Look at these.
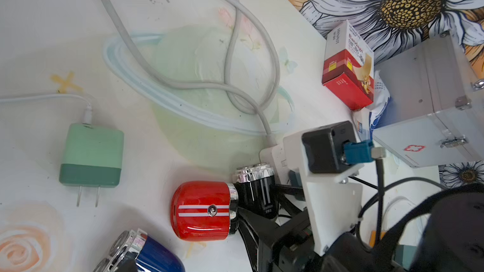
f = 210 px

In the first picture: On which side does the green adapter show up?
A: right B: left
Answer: B: left
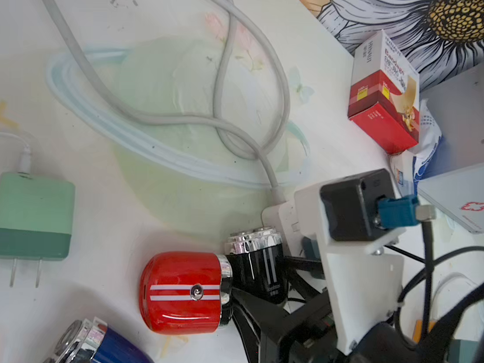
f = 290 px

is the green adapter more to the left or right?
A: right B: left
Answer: B: left
